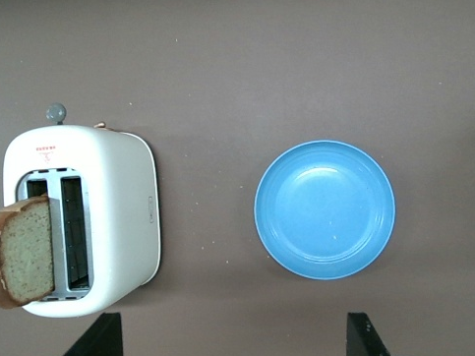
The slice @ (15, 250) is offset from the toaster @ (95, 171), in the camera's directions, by 60 millimetres left, 80 millimetres down and 51 millimetres back.
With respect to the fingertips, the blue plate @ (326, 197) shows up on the right side of the frame.
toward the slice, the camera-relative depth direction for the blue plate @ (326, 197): closer
